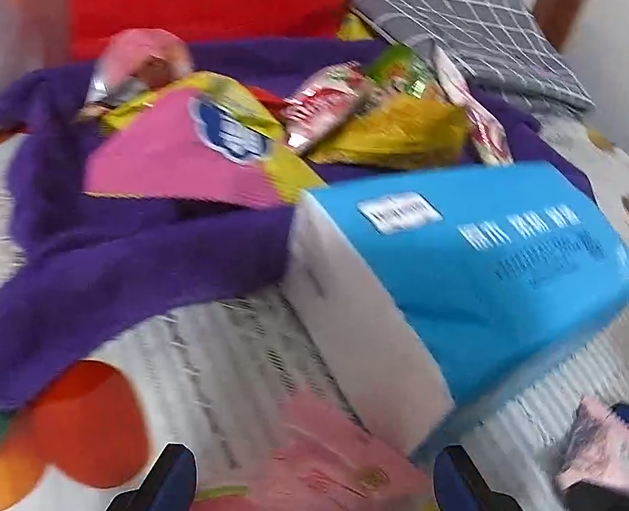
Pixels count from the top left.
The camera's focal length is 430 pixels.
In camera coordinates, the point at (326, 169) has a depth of 24 centimetres.
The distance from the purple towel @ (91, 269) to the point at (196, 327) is 5 centimetres.
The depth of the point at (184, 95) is 15 centimetres.
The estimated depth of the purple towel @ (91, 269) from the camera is 13 centimetres.
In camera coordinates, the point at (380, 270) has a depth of 12 centimetres.
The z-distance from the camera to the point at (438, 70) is 28 centimetres.
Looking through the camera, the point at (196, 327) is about 16 centimetres away.
